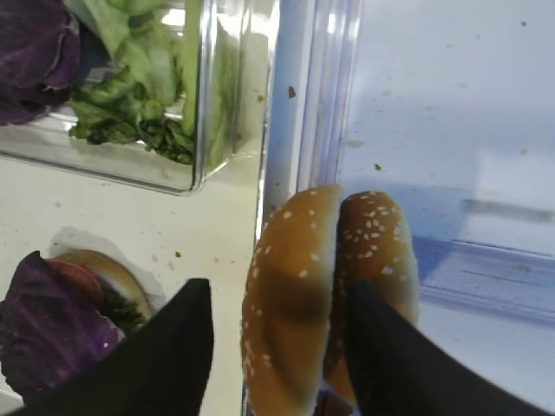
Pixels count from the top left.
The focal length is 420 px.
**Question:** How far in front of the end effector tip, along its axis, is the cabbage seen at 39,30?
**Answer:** 133 mm

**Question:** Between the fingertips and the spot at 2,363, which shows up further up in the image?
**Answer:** the fingertips

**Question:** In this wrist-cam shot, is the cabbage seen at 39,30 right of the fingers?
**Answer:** no

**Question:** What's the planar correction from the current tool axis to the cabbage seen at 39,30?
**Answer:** left by 120 mm, up by 72 mm

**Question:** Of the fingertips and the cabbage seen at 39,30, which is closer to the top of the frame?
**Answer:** the cabbage seen at 39,30

